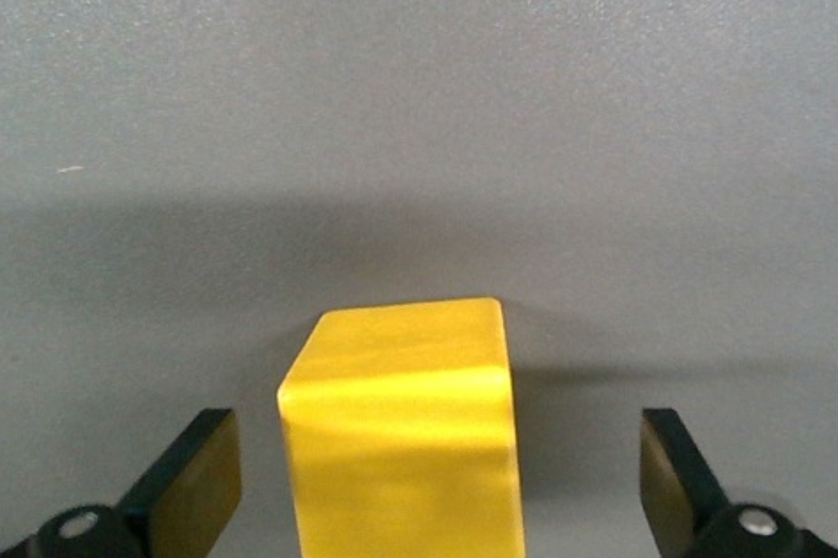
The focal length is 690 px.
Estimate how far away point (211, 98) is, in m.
0.18
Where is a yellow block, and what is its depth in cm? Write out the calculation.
Pixel: (397, 392)
Endpoints: (287, 454), (514, 432)
Apparent size = sqrt((514 - 287)^2 + (454 - 432)^2) = 228 px
Physical size: about 4.8 cm
Depth = focal length * physical size / apparent size = 690 * 4.8 / 228 = 14.5 cm
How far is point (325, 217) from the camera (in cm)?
18.9
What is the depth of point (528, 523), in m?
0.20
